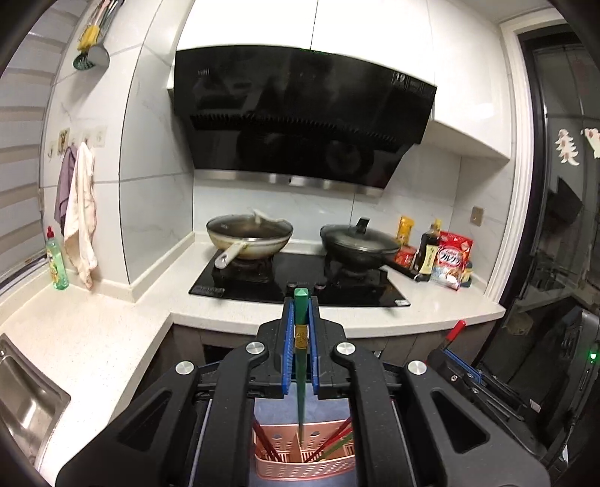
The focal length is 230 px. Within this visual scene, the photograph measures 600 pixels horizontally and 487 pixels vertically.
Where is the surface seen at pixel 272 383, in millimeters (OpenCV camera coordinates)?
(-9, 46, 65)

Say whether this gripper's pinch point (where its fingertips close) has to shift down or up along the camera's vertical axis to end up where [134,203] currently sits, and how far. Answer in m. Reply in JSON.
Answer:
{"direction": "up", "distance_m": 0.151}

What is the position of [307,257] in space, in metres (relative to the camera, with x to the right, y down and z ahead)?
(0.032, 0.068, 1.075)

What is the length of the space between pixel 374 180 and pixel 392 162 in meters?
0.126

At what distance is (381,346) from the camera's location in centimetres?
67.4

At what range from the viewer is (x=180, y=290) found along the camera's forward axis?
669 mm

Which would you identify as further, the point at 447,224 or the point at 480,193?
the point at 447,224

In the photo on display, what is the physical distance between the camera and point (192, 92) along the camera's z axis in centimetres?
58.1

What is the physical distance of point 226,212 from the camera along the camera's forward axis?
42.52 inches

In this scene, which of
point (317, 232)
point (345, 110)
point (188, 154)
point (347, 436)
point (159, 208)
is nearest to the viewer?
point (347, 436)

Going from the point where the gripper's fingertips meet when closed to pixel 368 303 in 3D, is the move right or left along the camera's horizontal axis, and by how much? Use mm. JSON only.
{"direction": "right", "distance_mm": 229}

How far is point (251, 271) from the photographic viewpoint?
838mm

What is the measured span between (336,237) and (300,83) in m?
0.540

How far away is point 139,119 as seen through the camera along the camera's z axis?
1.527 feet

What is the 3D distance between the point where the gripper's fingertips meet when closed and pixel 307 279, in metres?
0.739

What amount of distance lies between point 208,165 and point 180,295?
576 mm

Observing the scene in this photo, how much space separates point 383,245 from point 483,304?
1.946 feet

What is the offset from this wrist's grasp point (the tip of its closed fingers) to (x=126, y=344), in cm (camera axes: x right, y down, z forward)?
(-41.8, 20.8, 26.4)

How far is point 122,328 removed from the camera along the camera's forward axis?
1.435 feet

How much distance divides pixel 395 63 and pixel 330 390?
86.3cm

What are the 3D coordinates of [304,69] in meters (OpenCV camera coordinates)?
(0.012, -0.528, 0.559)

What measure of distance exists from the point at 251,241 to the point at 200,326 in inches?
11.91

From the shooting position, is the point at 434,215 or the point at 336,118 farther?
the point at 434,215

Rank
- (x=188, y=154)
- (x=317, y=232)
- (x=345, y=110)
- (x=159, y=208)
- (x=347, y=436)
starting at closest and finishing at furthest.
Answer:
1. (x=347, y=436)
2. (x=345, y=110)
3. (x=159, y=208)
4. (x=188, y=154)
5. (x=317, y=232)

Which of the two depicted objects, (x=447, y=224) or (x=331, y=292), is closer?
(x=331, y=292)

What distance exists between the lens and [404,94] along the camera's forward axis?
1.946ft

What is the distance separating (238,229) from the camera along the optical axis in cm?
75.9
